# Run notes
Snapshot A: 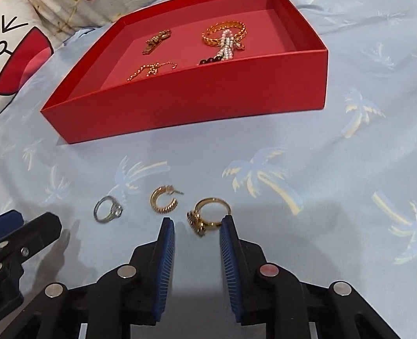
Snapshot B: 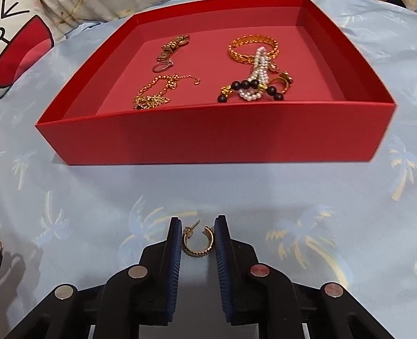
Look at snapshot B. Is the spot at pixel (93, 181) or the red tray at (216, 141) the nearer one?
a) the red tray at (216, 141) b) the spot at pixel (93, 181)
a
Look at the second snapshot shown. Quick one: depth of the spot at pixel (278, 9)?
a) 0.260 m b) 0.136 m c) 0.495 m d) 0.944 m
a
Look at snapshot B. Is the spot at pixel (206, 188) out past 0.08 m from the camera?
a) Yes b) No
a
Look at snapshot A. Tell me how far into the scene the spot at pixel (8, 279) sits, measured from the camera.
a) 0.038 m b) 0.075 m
b
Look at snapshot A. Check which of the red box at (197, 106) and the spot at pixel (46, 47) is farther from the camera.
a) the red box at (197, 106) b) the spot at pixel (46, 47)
b
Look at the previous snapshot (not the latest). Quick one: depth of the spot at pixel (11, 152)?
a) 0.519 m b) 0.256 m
b
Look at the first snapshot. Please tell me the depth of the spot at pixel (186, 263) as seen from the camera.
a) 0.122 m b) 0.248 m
a
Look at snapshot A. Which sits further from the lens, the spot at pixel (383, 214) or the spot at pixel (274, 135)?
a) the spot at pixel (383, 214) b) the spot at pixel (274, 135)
b
